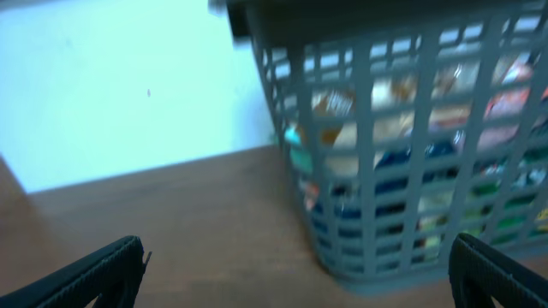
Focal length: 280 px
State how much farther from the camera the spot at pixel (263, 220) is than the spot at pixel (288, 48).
26.4 cm
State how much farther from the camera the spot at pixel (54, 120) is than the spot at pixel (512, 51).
43.0 cm
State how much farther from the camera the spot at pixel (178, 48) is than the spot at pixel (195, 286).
21.7 cm
